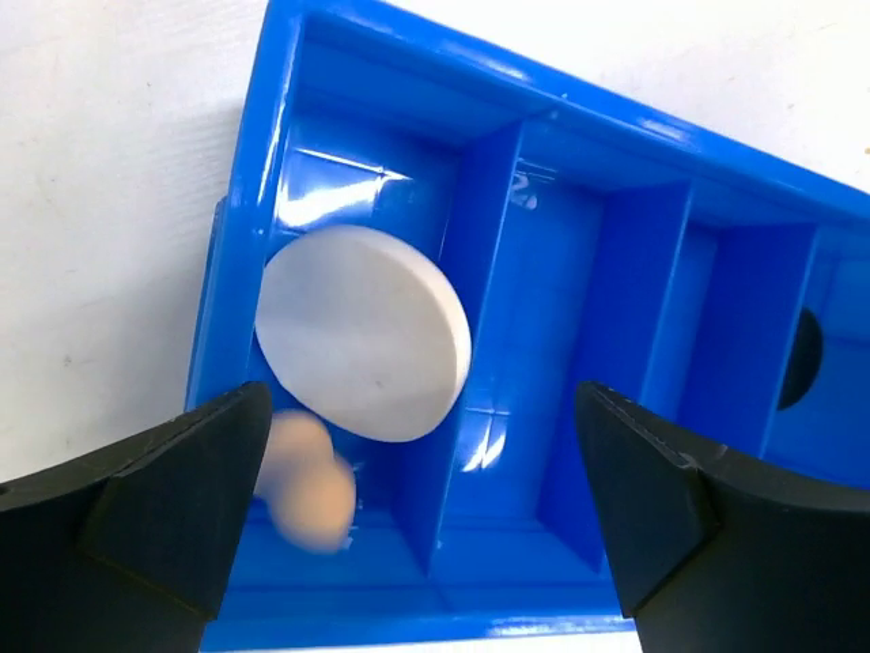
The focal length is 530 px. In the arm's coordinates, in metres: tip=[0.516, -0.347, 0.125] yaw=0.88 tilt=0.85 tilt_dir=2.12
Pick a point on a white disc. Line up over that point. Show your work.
White disc: at (364, 333)
Spot straight below the gripper: (369, 361)
Offset right in the image ≈ -0.001 m
Offset up in the image ≈ 0.011 m
Image right, in the arm's axes = (cos(yaw), sin(yaw)) = (cos(0.88), sin(0.88)) = (0.637, 0.771)
Image up, in the arm's axes = (-sin(yaw), cos(yaw)) = (-0.771, 0.637)
Move = offset right · image right + offset up · image up = -0.001 · (0.637, 0.771) + 0.011 · (-0.771, 0.637) = (-0.009, 0.006) m
Goal = tip + move = (0.516, -0.347) + (-0.009, 0.006) = (0.507, -0.341) m
Length of the move = √((-0.009)² + 0.006²) = 0.011 m
Lined up before moving (within 0.02 m)? 0.011 < 0.02, so yes
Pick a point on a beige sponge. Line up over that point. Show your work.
Beige sponge: at (306, 476)
Spot straight below the gripper: (369, 361)
Offset right in the image ≈ -0.027 m
Offset up in the image ≈ -0.040 m
Image right, in the arm's axes = (cos(yaw), sin(yaw)) = (cos(0.88), sin(0.88)) = (0.637, 0.771)
Image up, in the arm's axes = (-sin(yaw), cos(yaw)) = (-0.771, 0.637)
Move = offset right · image right + offset up · image up = -0.027 · (0.637, 0.771) + (-0.040) · (-0.771, 0.637) = (0.014, -0.046) m
Goal = tip + move = (0.516, -0.347) + (0.014, -0.046) = (0.530, -0.393) m
Length of the move = √(0.014² + (-0.046)²) = 0.048 m
Lined up before moving (within 0.02 m)? 0.048 ≥ 0.02, so no
